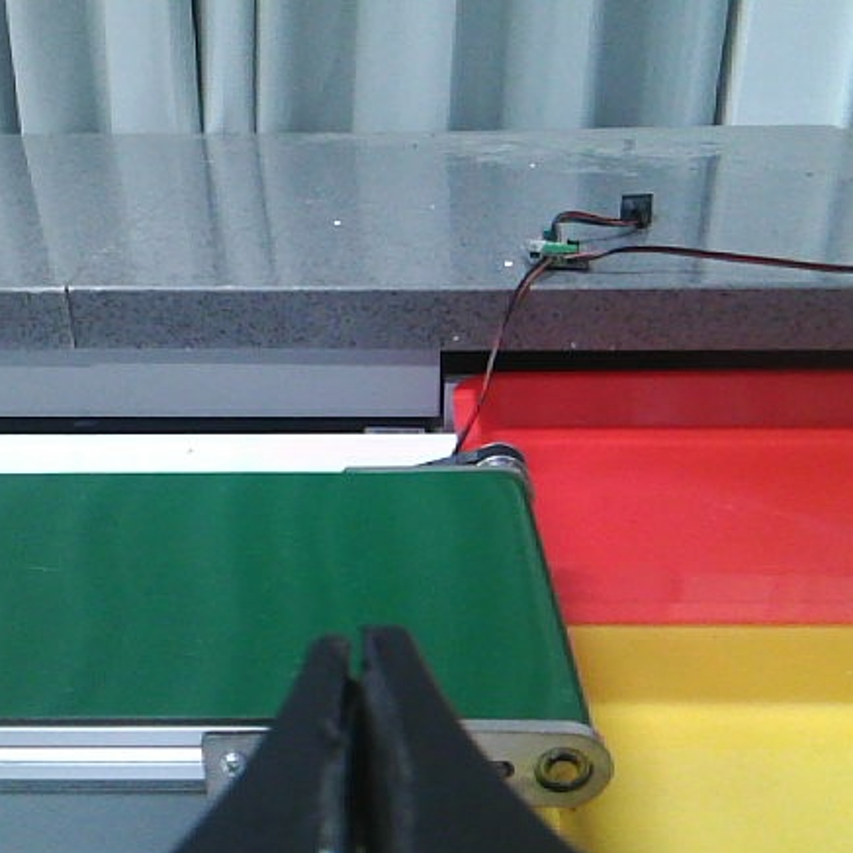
In image terms, to be aligned with the gripper, the yellow tray at column 797, row 789 must travel to the left.
The gripper backs away from the red tray at column 705, row 497 by moving to the left.
In image terms, the vertical direction the yellow tray at column 797, row 789 must move to reach the red tray at column 705, row 497 is up.
